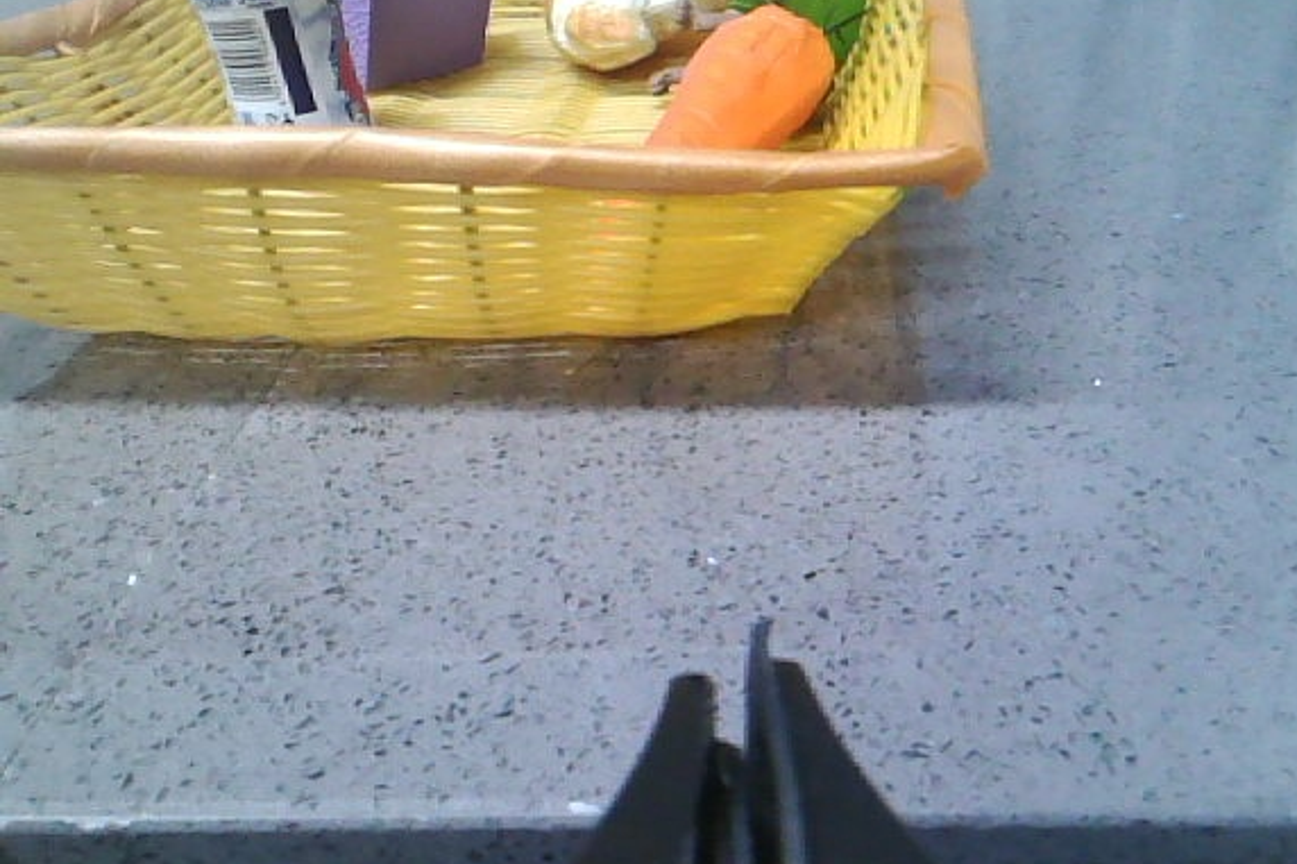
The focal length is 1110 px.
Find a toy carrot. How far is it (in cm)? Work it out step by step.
Location: (758, 78)
Edge pixels: (722, 26), (831, 82)
Size in the image = √((831 - 722)² + (82 - 26)²) = 123 px
Real size ≈ 4.0 cm
Distance from the camera = focal length × real size / size in the image = 1110 × 4.0 / 123 = 36.1 cm
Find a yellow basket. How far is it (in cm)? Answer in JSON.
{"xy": [502, 209], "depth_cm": 23.9}
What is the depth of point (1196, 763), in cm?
18.1
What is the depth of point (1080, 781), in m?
0.18
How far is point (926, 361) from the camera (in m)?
0.29
